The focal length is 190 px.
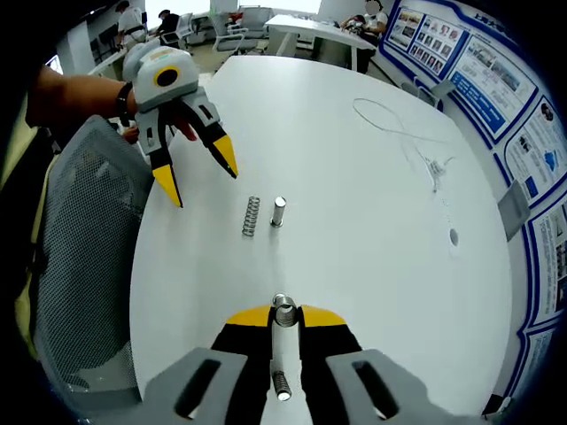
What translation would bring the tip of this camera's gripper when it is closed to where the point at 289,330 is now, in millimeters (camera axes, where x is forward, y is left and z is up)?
(73, 1, -73)

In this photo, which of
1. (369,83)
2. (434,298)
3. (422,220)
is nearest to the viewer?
(434,298)

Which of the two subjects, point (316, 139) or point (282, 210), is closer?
point (282, 210)

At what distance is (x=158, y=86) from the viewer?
0.389ft

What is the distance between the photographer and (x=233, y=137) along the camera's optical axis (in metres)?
0.303

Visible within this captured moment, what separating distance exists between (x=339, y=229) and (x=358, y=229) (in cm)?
3.1

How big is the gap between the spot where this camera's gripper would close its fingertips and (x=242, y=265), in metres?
0.114

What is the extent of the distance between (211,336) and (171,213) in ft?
0.576

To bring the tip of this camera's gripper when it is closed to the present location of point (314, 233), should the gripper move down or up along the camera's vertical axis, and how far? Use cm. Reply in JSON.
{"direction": "up", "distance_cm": 4.3}

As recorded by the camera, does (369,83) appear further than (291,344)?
Yes

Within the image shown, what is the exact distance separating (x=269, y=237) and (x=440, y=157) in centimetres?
55.8

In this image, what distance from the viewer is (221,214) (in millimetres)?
244

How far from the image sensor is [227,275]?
0.705 ft

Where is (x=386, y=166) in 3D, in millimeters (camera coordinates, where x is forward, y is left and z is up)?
(329, -202, 109)

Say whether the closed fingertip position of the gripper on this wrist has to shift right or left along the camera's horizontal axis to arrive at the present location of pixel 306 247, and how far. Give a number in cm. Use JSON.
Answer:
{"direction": "right", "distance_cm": 2.2}

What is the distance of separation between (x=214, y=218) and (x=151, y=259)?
0.365ft

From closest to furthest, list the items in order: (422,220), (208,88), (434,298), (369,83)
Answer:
(434,298) → (422,220) → (208,88) → (369,83)

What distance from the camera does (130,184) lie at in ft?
0.718

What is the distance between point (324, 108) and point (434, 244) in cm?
38.0

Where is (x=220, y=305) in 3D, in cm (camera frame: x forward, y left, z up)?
(19.9, 8.1, -10.3)

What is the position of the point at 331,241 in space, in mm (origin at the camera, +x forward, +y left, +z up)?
(251, -62, -30)

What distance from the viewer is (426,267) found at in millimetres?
254

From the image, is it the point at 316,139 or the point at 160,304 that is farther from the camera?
the point at 316,139

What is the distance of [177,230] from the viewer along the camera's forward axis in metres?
0.226

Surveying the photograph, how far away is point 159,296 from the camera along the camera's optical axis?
188mm

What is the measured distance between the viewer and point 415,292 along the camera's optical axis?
0.235 m

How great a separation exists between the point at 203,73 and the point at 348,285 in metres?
2.853
